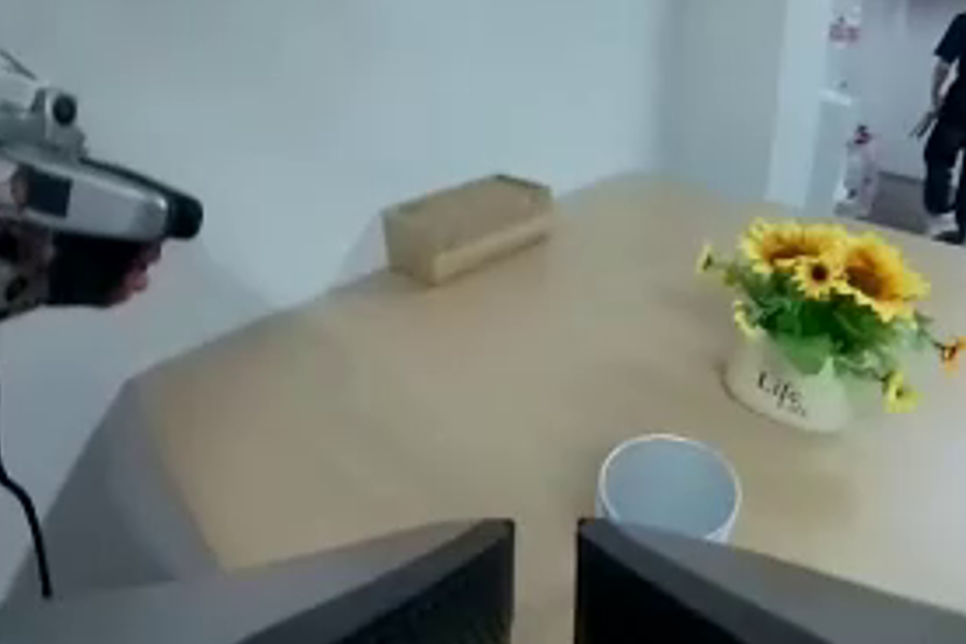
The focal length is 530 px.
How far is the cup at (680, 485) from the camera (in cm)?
30.1
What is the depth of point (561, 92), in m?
0.936
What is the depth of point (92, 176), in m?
0.205
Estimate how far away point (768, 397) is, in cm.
43.1
